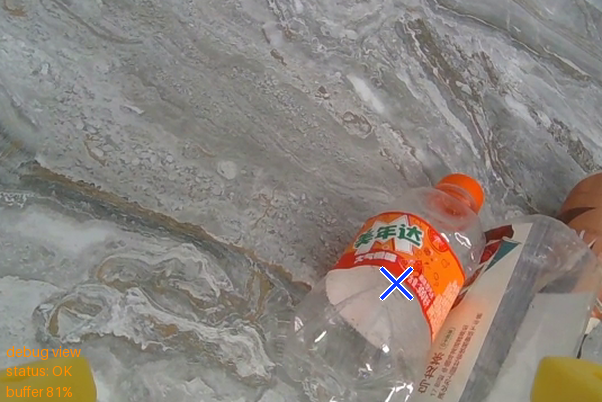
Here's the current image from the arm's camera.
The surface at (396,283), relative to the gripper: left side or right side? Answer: right
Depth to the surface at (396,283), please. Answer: 188 millimeters
